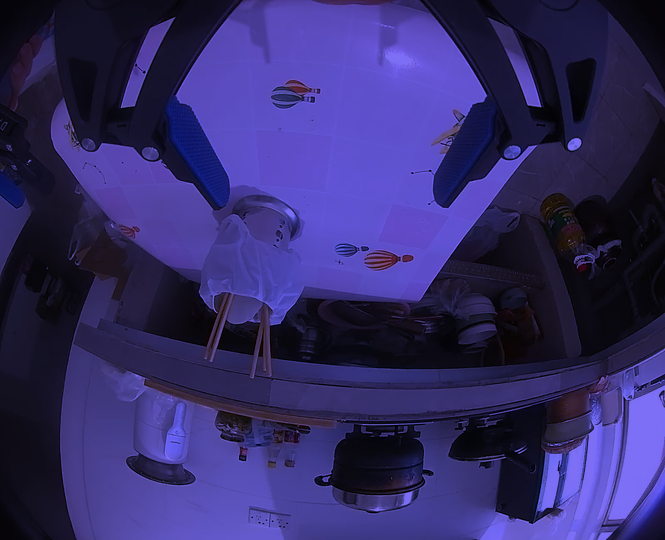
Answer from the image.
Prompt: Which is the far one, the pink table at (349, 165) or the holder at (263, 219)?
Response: holder

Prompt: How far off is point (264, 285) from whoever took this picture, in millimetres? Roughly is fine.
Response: 316

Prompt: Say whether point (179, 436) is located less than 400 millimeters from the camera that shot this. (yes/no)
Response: no

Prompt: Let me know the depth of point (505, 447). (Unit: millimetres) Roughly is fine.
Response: 505

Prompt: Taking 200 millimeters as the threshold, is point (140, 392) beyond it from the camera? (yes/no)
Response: yes

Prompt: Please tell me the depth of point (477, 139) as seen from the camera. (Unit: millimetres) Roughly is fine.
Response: 68

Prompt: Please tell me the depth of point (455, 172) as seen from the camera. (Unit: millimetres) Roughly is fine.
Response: 88

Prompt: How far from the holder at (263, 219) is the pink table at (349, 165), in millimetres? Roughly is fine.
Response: 149

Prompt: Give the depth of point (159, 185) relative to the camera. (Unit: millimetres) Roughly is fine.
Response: 352

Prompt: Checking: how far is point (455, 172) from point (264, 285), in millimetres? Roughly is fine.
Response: 269

